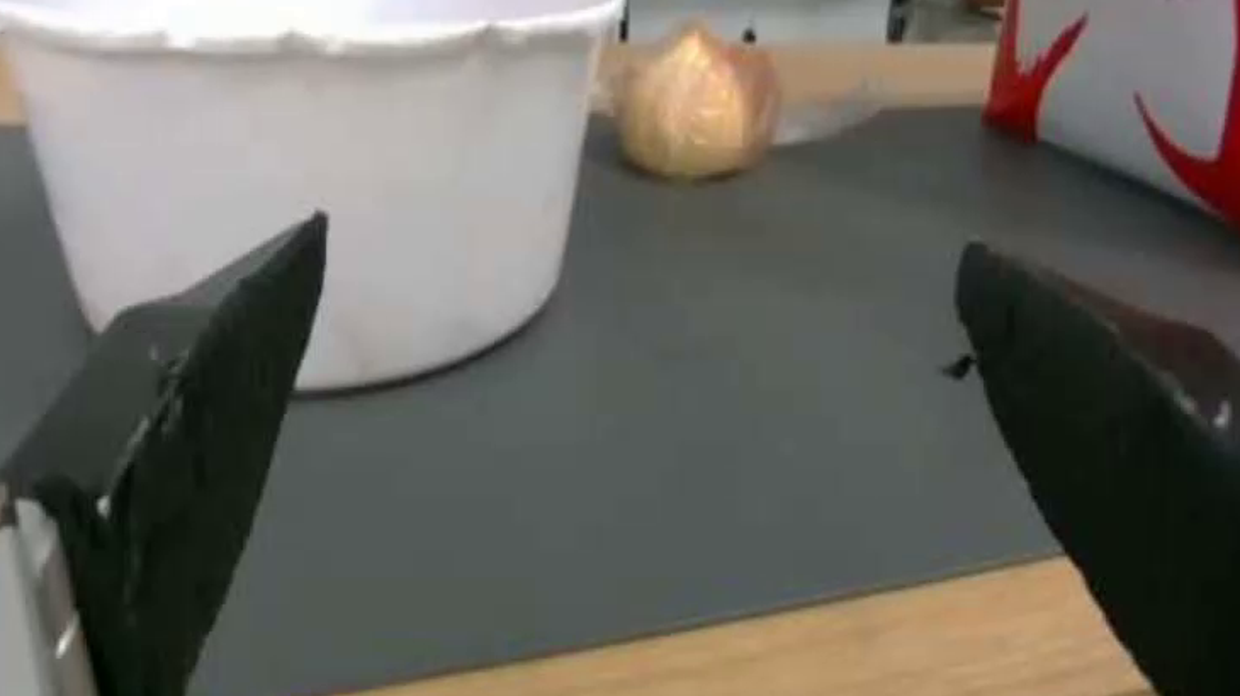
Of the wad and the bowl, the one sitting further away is the wad.
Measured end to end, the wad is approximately 9.8 centimetres.
